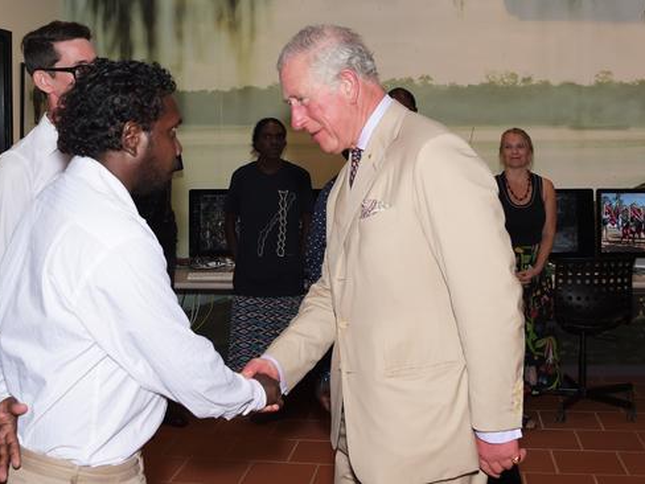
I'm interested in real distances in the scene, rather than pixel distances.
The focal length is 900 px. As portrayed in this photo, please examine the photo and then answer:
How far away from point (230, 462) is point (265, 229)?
4.21 feet

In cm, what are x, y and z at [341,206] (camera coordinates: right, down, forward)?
(5, -9, 231)

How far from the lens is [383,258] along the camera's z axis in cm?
205

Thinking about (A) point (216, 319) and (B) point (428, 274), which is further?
(A) point (216, 319)

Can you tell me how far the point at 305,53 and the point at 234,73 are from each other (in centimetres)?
436

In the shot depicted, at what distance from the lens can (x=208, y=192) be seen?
6.12 metres

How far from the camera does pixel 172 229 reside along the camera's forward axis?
5.20 m

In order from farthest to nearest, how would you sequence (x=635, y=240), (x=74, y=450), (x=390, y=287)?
(x=635, y=240) > (x=390, y=287) > (x=74, y=450)

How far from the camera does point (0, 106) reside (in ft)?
18.8

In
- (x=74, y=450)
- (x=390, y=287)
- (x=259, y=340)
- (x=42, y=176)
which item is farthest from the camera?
(x=259, y=340)

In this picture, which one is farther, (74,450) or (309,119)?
(309,119)

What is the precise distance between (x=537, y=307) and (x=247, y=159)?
2367 mm

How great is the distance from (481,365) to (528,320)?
3.41 m

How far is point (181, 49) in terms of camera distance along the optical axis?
254 inches

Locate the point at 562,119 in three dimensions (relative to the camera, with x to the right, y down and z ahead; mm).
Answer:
(1671, -852, 6235)

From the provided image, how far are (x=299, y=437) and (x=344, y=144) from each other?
9.84ft

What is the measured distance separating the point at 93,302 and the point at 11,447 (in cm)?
40

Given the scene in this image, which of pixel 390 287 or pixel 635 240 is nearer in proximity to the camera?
pixel 390 287

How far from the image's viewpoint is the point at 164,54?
647cm

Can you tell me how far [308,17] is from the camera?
250 inches

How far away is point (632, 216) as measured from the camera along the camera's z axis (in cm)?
587

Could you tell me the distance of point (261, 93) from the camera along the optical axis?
21.1 ft

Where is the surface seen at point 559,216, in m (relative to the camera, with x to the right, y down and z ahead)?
(1.56, -0.17, 5.88)
